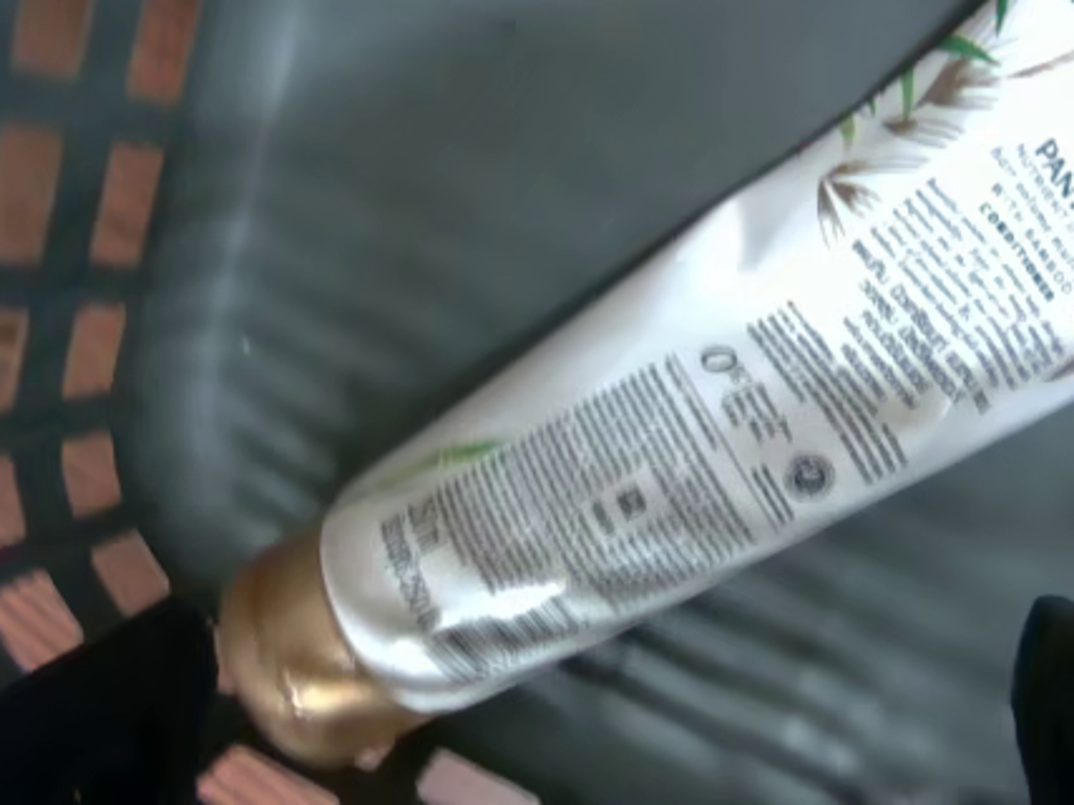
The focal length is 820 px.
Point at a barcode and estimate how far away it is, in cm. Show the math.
Pixel: (481, 645)
Edges: (442, 658), (578, 623)
Apparent span = sqrt((578 - 442)**2 + (658 - 623)**2) = 140 px
Physical span ~ 2.6 cm
Depth = focal length * physical span / apparent span = 820 * 2.6 / 140 = 15.2 cm
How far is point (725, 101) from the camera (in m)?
0.162
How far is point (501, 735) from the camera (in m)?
0.194
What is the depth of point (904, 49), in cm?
15.2
